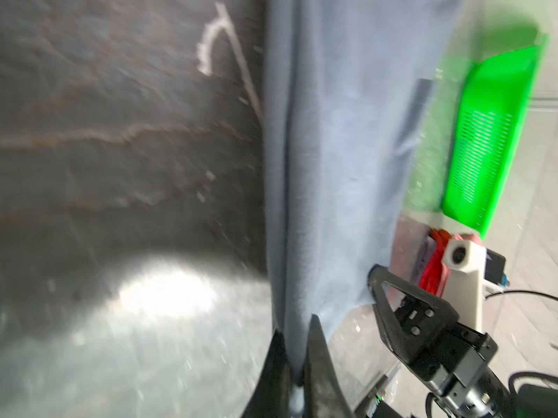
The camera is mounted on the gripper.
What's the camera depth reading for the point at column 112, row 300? 9.3 cm
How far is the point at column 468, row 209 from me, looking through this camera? 50.0 cm
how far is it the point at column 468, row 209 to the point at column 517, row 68 27.0 cm
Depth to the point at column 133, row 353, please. 10.4 cm
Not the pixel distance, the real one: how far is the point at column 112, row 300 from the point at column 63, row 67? 7.2 cm
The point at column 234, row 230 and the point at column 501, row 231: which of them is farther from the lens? the point at column 501, row 231
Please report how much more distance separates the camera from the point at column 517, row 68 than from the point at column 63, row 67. 27.6 cm
